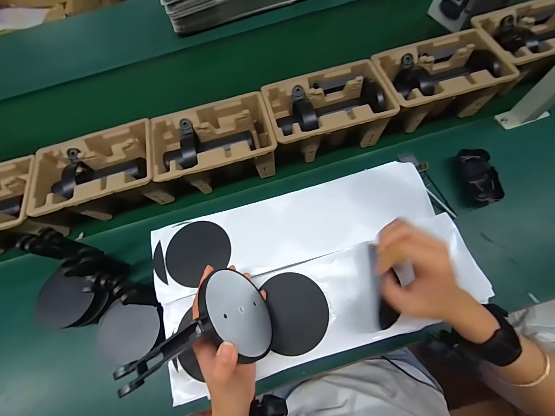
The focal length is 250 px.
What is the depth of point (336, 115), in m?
0.459
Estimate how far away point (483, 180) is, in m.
0.456
